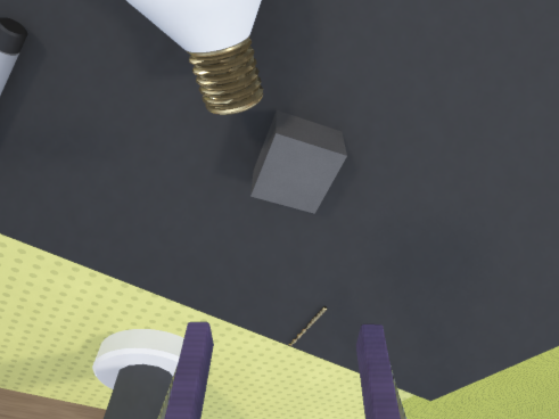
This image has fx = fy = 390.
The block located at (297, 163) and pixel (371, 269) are 128 millimeters apart.
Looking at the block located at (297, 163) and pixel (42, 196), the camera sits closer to the block located at (297, 163).
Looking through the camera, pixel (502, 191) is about 233 millimeters away.
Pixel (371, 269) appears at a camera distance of 284 millimeters.
